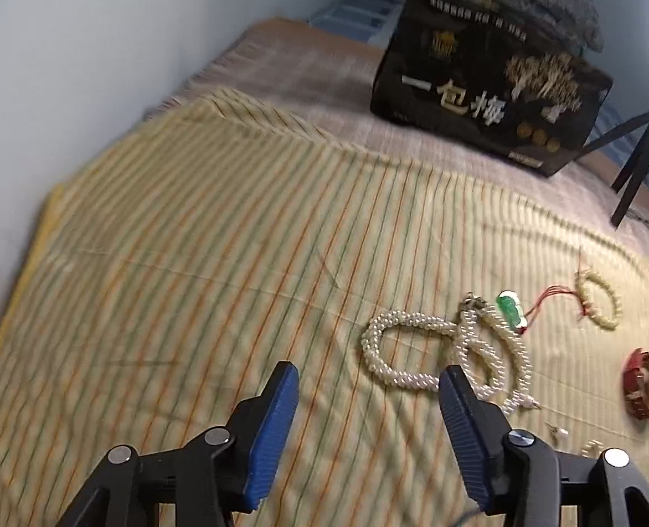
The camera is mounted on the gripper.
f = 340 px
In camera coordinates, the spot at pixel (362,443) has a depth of 15.2 cm.
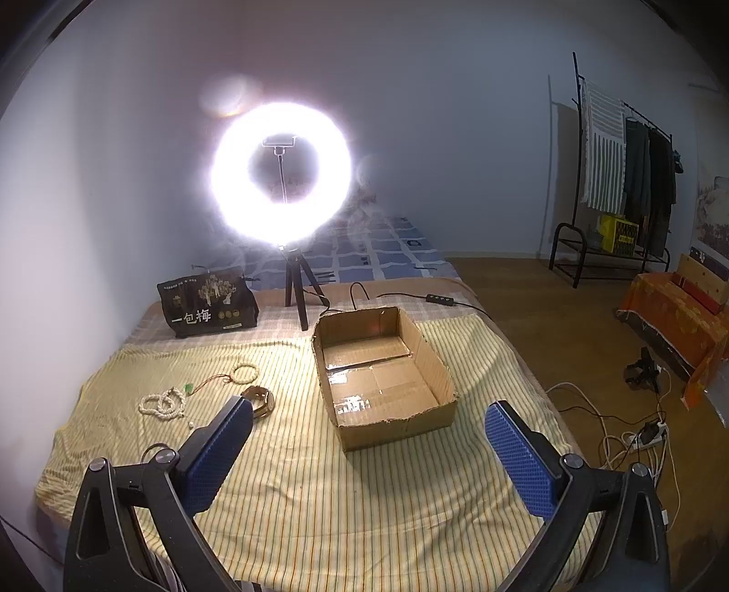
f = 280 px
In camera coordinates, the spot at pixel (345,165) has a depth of 49.3 cm.
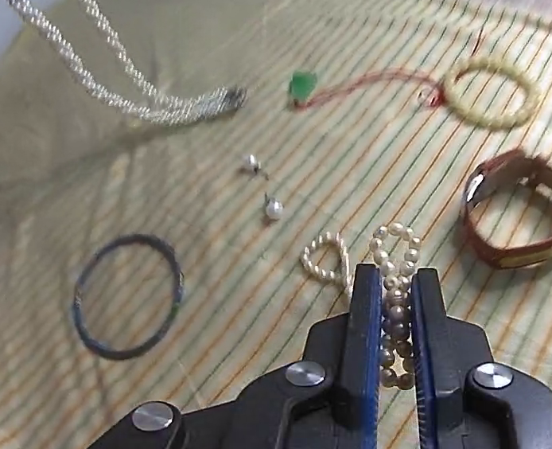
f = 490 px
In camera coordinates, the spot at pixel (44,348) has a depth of 24.9 cm.
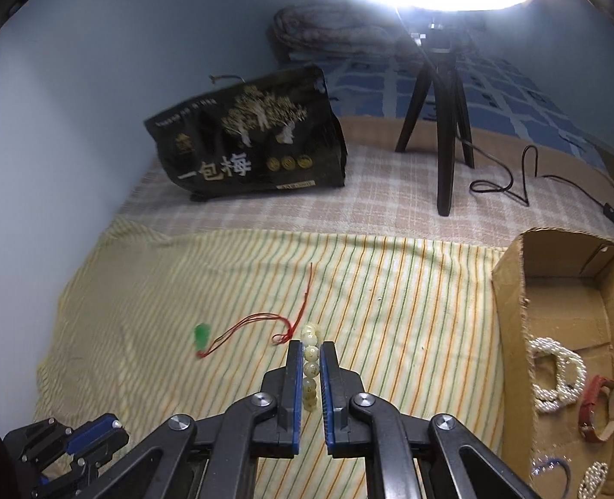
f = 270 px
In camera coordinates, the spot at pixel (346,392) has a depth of 8.0 cm.
